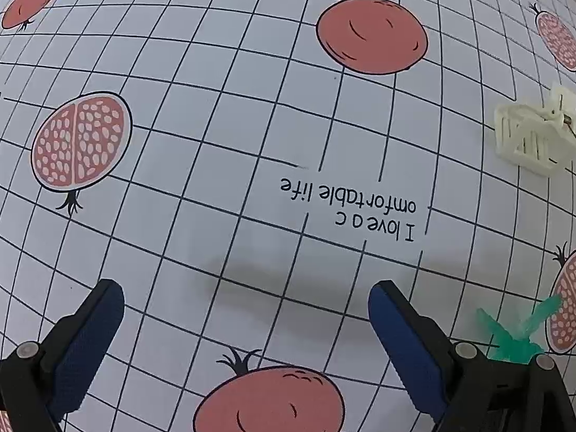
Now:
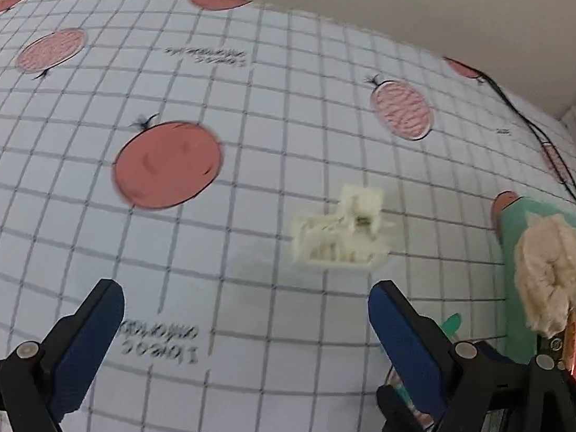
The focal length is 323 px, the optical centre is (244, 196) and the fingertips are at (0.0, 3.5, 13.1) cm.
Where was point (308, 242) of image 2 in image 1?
[520, 130]
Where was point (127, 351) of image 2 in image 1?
[341, 222]
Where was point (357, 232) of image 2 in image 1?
[564, 128]
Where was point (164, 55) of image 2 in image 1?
out of view
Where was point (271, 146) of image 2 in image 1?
[466, 39]
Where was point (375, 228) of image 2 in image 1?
[575, 129]
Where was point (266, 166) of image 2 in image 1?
[465, 56]
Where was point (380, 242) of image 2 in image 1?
out of view
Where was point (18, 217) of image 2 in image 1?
[195, 69]
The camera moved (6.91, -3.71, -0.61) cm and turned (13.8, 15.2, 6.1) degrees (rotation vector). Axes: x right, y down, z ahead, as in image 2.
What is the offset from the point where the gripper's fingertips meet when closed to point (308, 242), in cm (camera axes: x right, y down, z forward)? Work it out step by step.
Match in image 1: (520, 130)
Lens distortion: too large to triangulate
Depth ≈ 16.8 cm
Right of the camera = (x − centre x) × depth / focal length = (308 − 244) × 16.8 / 323 = 3.3 cm
Down from the camera = (y − centre y) × depth / focal length = (242 − 196) × 16.8 / 323 = 2.4 cm
From the fingertips = (right, down, depth) − fingertips = (3.3, 2.4, 16.8) − (0.0, 3.5, 13.1) = (3.3, -1.1, 3.7) cm
Would the fingertips close on that exact spot? no
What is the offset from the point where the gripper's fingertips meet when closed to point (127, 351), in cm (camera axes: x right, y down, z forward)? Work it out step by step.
Match in image 1: (341, 222)
Lens distortion: too large to triangulate
Depth ≈ 14.6 cm
Right of the camera ≈ -6.1 cm
Down from the camera ≈ 8.0 cm
From the fingertips = (right, down, depth) − fingertips = (-6.1, 8.0, 14.6) − (0.0, 3.5, 13.1) = (-6.1, 4.5, 1.5) cm
Would the fingertips close on that exact spot? no
